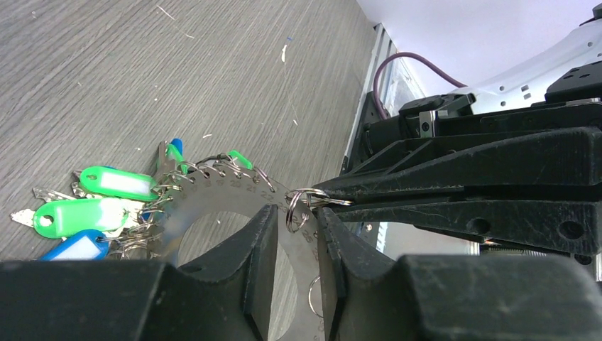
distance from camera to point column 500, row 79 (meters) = 0.381
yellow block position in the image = yellow block not found
